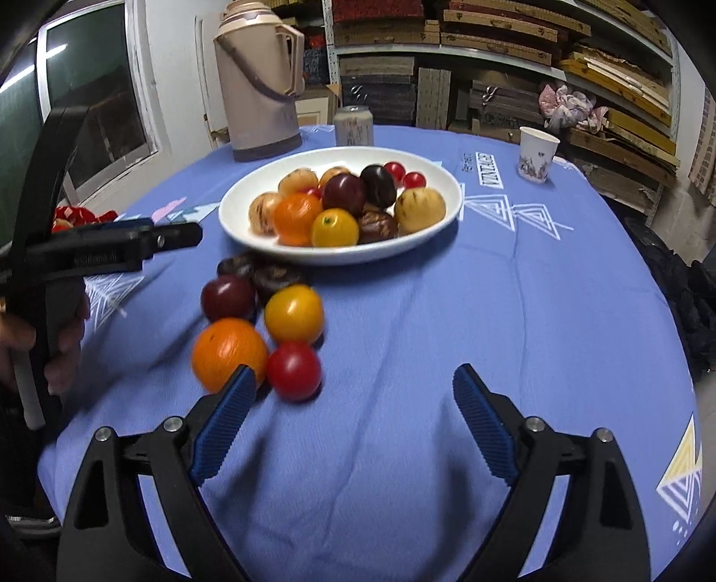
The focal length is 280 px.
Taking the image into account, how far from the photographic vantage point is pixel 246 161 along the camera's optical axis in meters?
0.492

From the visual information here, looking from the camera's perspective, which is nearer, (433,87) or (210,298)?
(210,298)

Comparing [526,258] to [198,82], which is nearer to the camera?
[526,258]

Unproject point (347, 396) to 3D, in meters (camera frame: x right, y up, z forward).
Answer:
(-0.004, -0.058, 0.149)

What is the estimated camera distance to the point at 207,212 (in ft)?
1.092

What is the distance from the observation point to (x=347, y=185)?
20.8cm

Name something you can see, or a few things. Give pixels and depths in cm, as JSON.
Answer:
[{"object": "drink can", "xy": [353, 126], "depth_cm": 37.7}, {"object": "paper cup", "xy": [537, 155], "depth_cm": 32.0}, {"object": "thermos", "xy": [259, 85], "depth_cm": 36.6}, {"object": "red tomato", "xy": [293, 370], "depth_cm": 13.6}, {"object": "plum", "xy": [228, 298], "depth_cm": 17.0}, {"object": "orange", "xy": [228, 354], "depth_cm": 13.0}]

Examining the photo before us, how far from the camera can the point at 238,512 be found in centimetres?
9.9

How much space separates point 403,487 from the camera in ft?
0.359

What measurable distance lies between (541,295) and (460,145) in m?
0.426

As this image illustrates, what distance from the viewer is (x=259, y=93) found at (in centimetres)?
39.0

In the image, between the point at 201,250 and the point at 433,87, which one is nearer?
the point at 201,250

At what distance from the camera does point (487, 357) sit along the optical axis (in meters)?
0.158

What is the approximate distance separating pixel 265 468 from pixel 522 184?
46.6 centimetres

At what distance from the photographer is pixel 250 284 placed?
0.628 feet

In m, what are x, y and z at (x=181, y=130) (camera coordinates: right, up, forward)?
(-0.934, 0.888, 1.076)

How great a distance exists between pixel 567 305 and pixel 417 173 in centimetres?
21.0

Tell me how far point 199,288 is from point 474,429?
0.775ft
